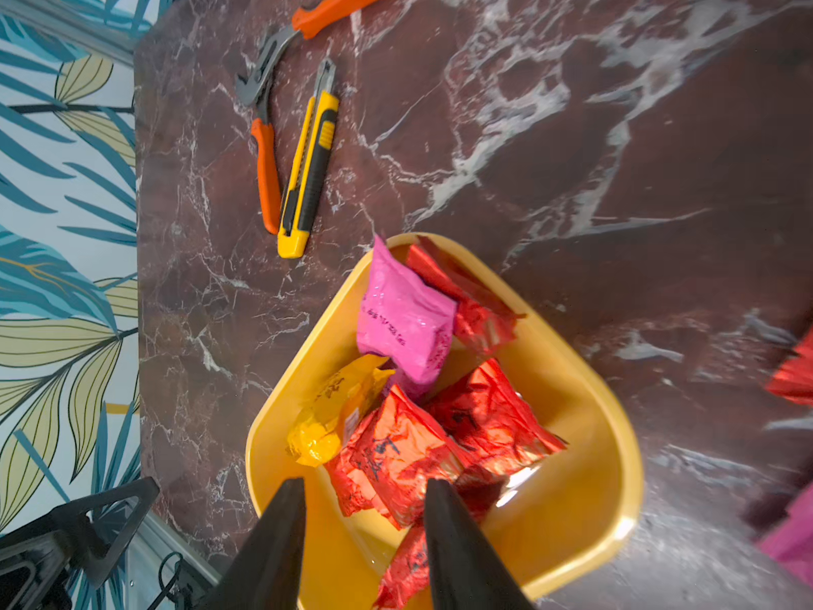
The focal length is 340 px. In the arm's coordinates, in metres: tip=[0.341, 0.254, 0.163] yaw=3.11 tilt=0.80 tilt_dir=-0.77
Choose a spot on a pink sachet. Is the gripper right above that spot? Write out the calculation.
Pink sachet: pixel (406, 316)
Spot straight below the gripper: (493, 407)
Error right in the image: about -0.028 m
Error up in the image: about 0.046 m
Image right, in the arm's axes = (cos(yaw), sin(yaw)) = (cos(3.11), sin(3.11)) = (-1.000, 0.032)
Image up, in the arm's axes = (-sin(yaw), cos(yaw)) = (-0.032, -1.000)
Move = error right * image right + error up * image up = -0.028 * (-1.000, 0.032) + 0.046 * (-0.032, -1.000) = (0.027, -0.047) m
New position = tip + move = (0.341, 0.254) + (0.027, -0.047) = (0.368, 0.207) m
Distance to move = sqrt(0.027^2 + (-0.047)^2) = 0.054 m
Lined up (within 0.02 m)? 0.054 >= 0.02, so no
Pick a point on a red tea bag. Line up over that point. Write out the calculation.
Red tea bag: pixel (488, 318)
Spot straight below the gripper: (493, 407)
Error right in the image: about 0.013 m
Error up in the image: about 0.045 m
Image right, in the arm's axes = (cos(yaw), sin(yaw)) = (cos(3.11), sin(3.11)) = (-1.000, 0.032)
Image up, in the arm's axes = (-sin(yaw), cos(yaw)) = (-0.032, -1.000)
Move = error right * image right + error up * image up = 0.013 * (-1.000, 0.032) + 0.045 * (-0.032, -1.000) = (-0.014, -0.045) m
New position = tip + move = (0.341, 0.254) + (-0.014, -0.045) = (0.327, 0.209) m
Distance to move = sqrt((-0.014)^2 + (-0.045)^2) = 0.047 m
Lined up before moving (within 0.02 m)? 0.047 >= 0.02, so no
